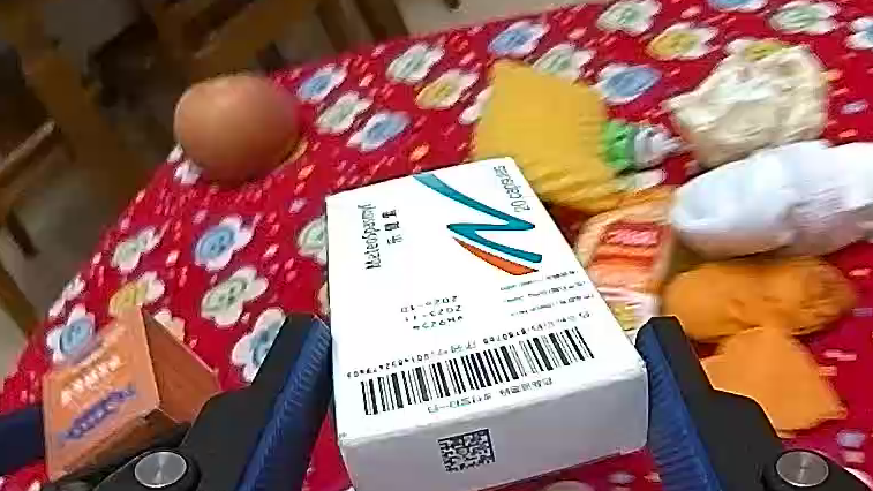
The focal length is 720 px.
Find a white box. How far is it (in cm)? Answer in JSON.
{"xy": [482, 364], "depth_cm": 10.6}
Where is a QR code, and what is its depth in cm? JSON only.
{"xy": [463, 453], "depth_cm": 10.0}
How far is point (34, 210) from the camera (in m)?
1.816
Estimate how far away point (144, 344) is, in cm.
17.9
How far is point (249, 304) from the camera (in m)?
0.325
